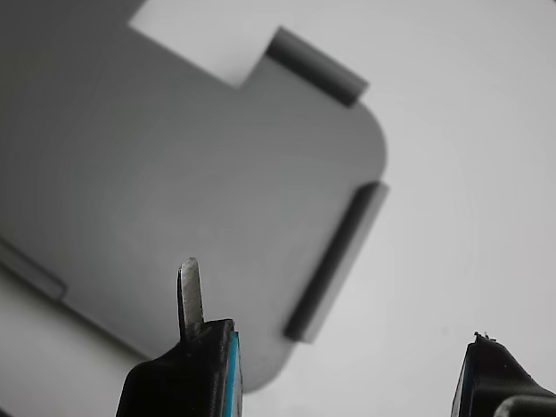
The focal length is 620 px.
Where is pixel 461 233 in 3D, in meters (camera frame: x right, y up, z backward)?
(0.121, -0.016, -0.394)

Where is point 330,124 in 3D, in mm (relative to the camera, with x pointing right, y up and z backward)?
(27, 44, -321)

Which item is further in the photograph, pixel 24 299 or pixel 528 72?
pixel 528 72

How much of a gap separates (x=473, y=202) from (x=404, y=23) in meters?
0.138

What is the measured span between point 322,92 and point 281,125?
3.1cm

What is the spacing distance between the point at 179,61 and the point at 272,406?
19.9cm

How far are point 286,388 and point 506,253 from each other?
18.0 cm

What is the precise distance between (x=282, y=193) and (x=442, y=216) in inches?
5.36

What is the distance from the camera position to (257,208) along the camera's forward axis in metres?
0.302

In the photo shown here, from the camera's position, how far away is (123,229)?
28.4 centimetres

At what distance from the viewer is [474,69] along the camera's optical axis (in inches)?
16.79

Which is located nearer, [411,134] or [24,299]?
[24,299]

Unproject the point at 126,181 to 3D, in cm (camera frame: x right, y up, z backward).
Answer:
(-7.3, 1.3, -28.9)

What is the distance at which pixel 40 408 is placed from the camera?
301 millimetres

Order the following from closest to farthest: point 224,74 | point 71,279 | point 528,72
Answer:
point 71,279, point 224,74, point 528,72

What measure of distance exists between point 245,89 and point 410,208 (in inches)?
5.45

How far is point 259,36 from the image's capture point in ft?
1.199

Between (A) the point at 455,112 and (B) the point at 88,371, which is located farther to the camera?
(A) the point at 455,112

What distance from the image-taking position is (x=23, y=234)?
27.0 cm

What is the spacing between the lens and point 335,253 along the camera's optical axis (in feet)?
0.977

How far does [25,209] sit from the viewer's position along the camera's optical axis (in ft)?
0.894

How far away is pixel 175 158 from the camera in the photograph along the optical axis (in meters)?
0.297

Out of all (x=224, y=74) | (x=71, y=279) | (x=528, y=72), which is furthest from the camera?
(x=528, y=72)
